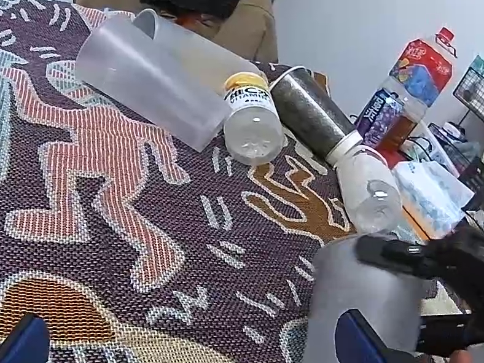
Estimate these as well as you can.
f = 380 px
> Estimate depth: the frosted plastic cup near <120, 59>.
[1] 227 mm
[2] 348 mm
2
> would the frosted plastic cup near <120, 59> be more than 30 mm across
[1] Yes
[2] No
1
